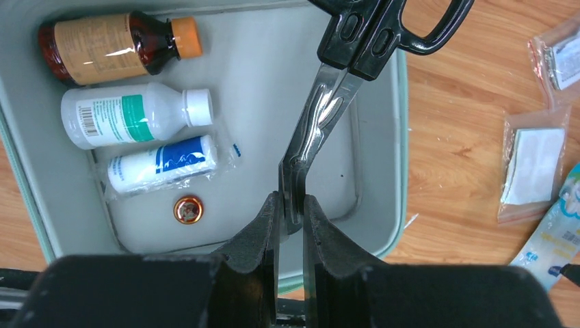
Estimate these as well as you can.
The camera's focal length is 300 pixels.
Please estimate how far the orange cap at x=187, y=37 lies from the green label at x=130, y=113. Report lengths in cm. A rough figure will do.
About 7 cm apart.
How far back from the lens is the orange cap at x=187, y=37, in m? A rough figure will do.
Roughly 0.21 m from the viewpoint.
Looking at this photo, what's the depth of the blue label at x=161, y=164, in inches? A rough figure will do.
It's about 9 in away.
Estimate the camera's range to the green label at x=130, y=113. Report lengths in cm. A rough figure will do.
About 21 cm.
